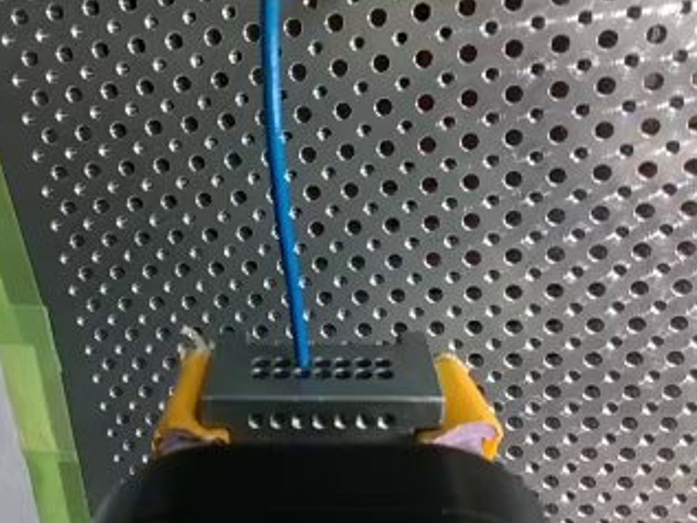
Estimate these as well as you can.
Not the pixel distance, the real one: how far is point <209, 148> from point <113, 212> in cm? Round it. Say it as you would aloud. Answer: seven centimetres
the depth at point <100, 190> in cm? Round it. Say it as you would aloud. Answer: thirty-six centimetres
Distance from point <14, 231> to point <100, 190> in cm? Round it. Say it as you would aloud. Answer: six centimetres
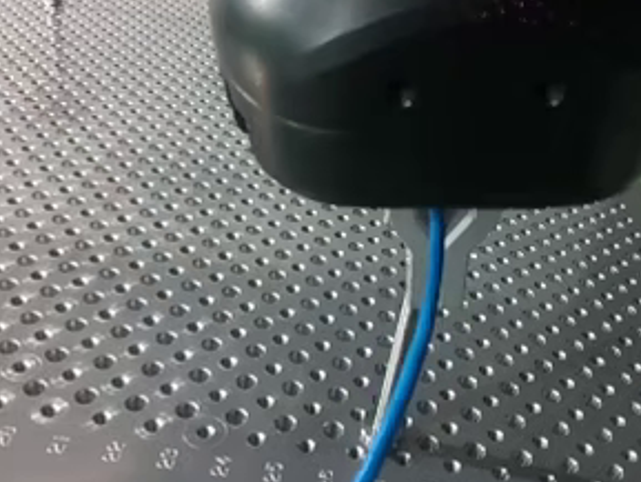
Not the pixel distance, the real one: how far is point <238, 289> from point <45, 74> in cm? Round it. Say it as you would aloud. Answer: thirty centimetres
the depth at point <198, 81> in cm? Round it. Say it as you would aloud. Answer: fifty-eight centimetres
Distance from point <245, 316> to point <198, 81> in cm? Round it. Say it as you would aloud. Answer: thirty centimetres
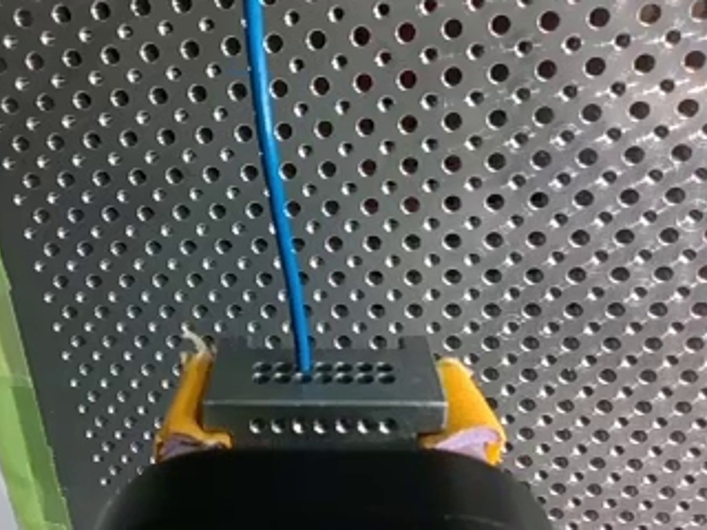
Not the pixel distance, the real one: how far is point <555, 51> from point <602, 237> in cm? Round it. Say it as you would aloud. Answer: nine centimetres
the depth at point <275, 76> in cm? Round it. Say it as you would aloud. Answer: thirty-one centimetres
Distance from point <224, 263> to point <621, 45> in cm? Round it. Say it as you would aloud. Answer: twenty-two centimetres
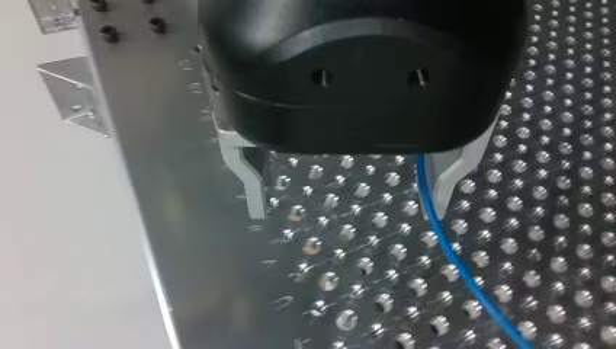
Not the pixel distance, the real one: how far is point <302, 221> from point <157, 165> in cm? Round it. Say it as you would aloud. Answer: eight centimetres
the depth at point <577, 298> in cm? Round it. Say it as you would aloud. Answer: twenty-three centimetres
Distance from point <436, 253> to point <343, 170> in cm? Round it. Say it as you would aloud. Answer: seven centimetres
